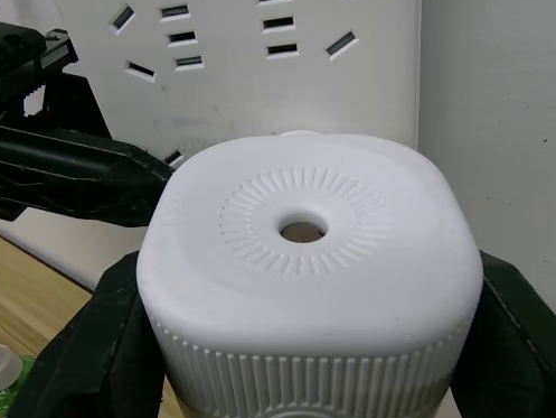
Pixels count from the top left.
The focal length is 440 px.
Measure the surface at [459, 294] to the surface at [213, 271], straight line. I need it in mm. Estimated: 37mm.
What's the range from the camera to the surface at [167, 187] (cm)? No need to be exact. I'd estimate 9cm.
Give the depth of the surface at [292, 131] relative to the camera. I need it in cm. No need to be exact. Its depth is about 11cm.
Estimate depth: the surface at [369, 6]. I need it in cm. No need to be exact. About 9cm from the camera.
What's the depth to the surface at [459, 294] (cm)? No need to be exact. I'd estimate 6cm.
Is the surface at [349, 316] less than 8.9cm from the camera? Yes
